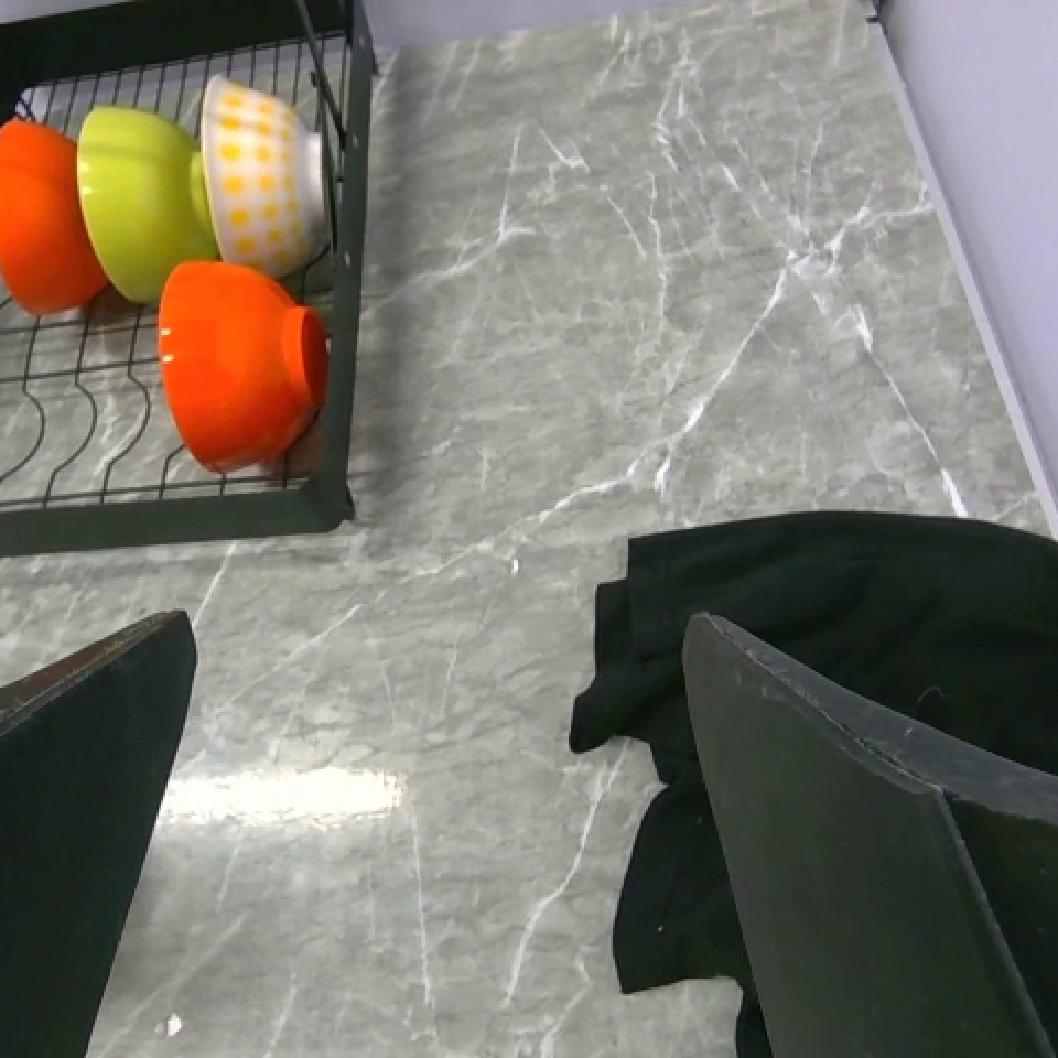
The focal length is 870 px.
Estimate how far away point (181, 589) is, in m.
0.477
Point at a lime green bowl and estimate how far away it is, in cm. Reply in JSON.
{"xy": [142, 175], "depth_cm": 47.5}
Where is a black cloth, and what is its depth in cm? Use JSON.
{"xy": [968, 627], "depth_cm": 37.1}
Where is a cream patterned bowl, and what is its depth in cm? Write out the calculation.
Pixel: (263, 159)
Edges: (208, 179), (322, 170)
Size in pixels = √((322 − 208)² + (179 − 170)²) = 114 px
Real size ≈ 6.3 cm
Depth = focal length × real size ÷ size in pixels = 870 × 6.3 ÷ 114 = 48.1 cm
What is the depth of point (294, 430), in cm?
45.2
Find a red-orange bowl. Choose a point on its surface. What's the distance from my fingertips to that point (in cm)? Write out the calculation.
Where the fingertips would meet: at (433, 632), depth ≈ 14.9 cm
Red-orange bowl: at (47, 265), depth ≈ 49.8 cm
Ahead = object depth − fingertip depth = 49.8 − 14.9 = 34.9 cm
Right of the fingertips ≈ -23.6 cm
Down from the fingertips ≈ -16.8 cm
Distance = √(ahead² + right² + down²) = √(34.9² + (-23.6)² + (-16.8)²) = 45.4 cm
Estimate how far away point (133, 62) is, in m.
0.639
